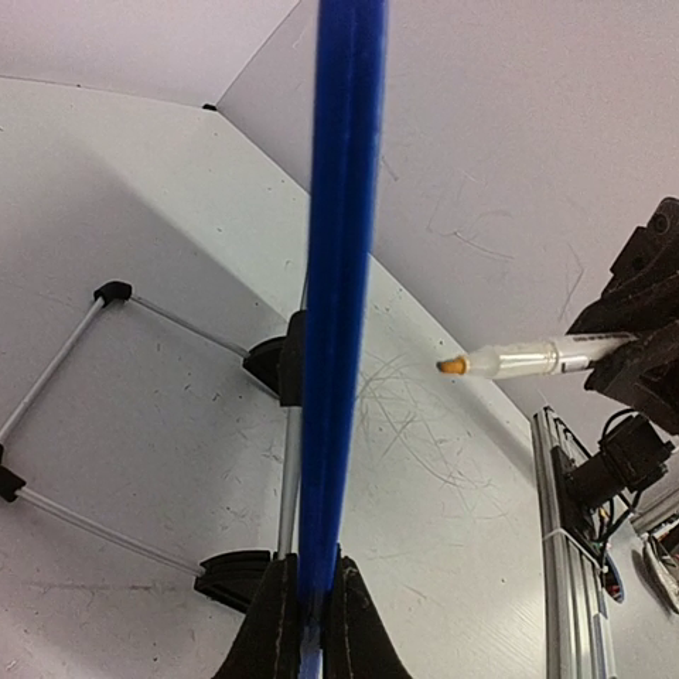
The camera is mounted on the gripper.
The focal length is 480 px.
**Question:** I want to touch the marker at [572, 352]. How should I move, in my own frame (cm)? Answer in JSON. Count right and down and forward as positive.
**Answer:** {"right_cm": 7, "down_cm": -3, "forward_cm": 4}

